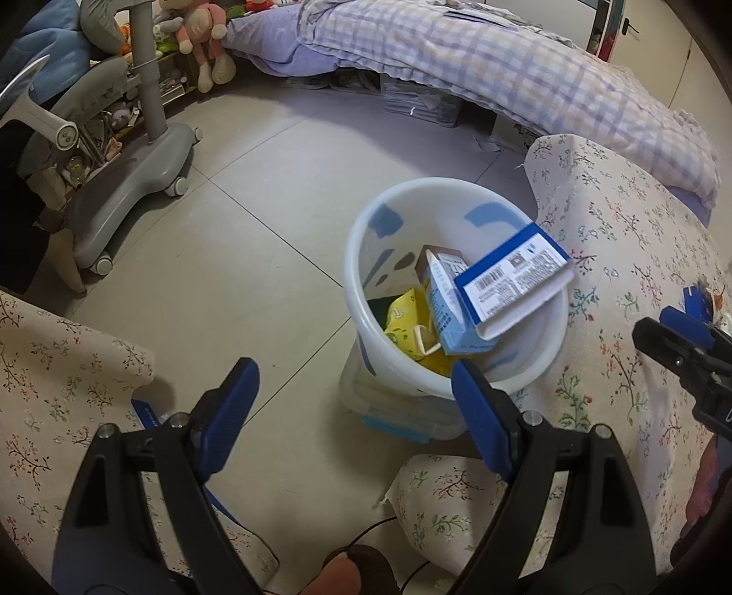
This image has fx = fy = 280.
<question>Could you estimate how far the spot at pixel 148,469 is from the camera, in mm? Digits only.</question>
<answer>53</answer>
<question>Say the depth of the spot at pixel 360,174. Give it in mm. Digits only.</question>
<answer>676</answer>
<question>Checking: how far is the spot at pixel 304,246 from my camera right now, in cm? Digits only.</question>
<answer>57.4</answer>
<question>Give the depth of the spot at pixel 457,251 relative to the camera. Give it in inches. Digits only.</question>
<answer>11.6</answer>
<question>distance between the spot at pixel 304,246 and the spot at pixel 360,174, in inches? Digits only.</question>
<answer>10.0</answer>
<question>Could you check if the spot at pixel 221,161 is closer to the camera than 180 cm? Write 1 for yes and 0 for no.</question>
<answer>1</answer>
